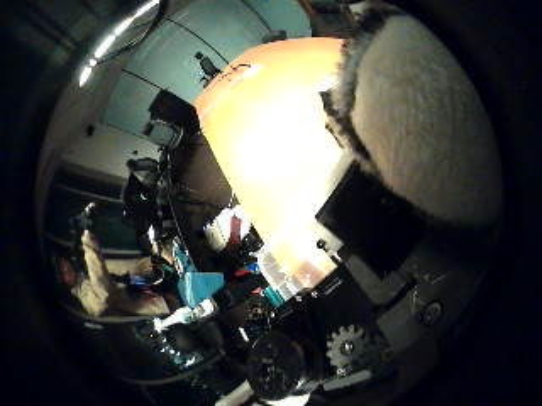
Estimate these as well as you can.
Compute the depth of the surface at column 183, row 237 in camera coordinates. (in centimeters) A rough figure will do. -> around 57 cm
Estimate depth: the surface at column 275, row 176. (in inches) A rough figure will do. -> around 19 in
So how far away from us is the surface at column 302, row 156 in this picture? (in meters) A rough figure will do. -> around 0.45 m
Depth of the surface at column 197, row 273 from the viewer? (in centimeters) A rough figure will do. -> around 46 cm
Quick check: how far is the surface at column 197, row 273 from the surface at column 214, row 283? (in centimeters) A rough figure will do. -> around 9 cm
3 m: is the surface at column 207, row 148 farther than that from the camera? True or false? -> false
